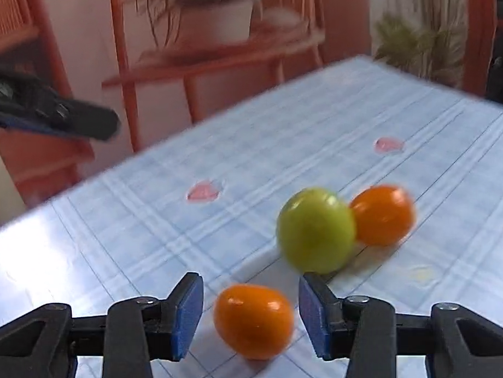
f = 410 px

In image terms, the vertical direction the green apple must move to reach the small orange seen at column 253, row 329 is down.
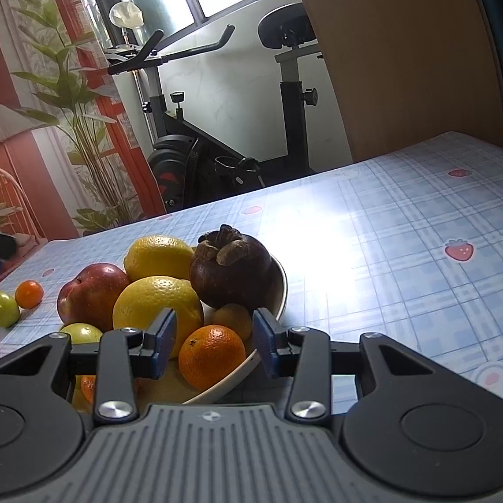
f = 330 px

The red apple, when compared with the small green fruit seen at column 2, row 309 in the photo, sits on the right.
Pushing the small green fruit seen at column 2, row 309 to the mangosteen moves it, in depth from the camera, closer
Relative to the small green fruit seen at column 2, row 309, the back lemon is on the right in the image.
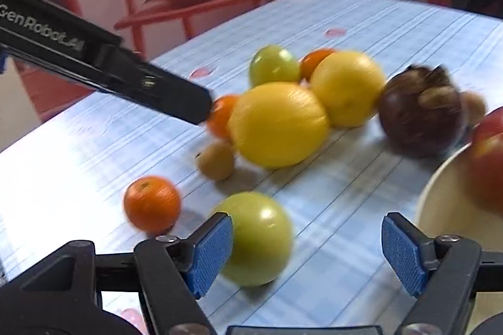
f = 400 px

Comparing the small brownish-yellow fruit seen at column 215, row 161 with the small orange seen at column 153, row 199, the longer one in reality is the small orange.
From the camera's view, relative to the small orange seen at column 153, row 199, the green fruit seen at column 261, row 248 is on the right.
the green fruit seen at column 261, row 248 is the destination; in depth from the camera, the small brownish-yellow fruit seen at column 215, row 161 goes closer
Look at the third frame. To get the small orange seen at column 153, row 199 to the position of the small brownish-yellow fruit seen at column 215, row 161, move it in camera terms 0.031 m right, 0.020 m up and 0.036 m forward.
